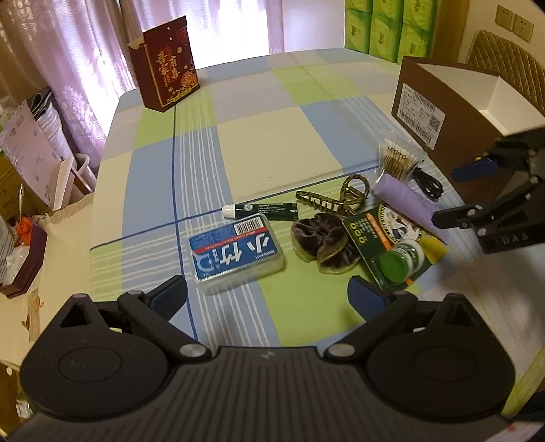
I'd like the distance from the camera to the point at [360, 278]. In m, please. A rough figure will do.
Somewhere near 0.13 m.
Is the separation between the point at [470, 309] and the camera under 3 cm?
Nope
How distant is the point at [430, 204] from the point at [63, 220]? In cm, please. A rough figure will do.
My estimate is 95 cm.
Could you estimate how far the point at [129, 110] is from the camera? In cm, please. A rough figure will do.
Approximately 45 cm.
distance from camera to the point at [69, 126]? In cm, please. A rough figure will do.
The camera is 110 cm from the point at [69, 126].
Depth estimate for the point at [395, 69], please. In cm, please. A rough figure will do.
The camera is 51 cm from the point at [395, 69].
